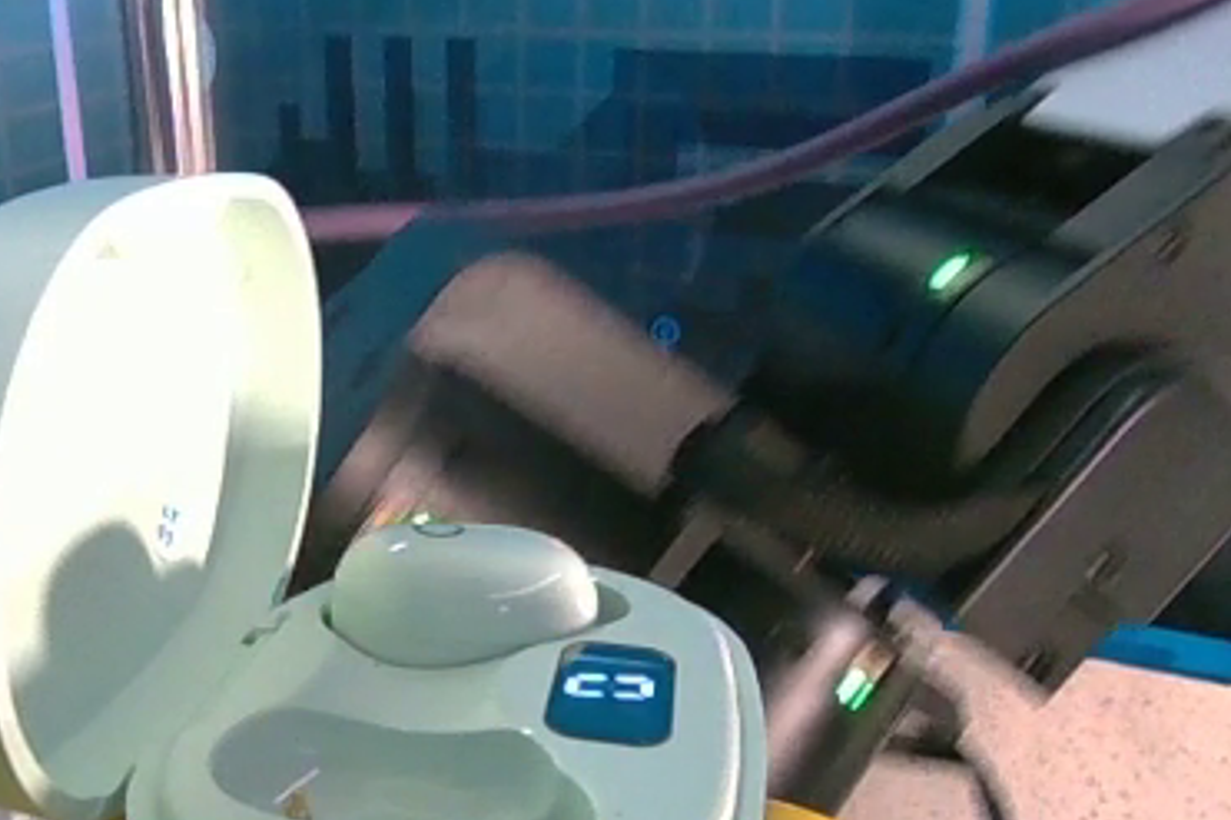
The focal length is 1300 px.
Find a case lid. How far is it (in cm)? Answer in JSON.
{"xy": [91, 436], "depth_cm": 9.3}
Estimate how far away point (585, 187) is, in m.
0.78
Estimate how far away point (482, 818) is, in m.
0.08
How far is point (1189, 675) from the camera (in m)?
0.69
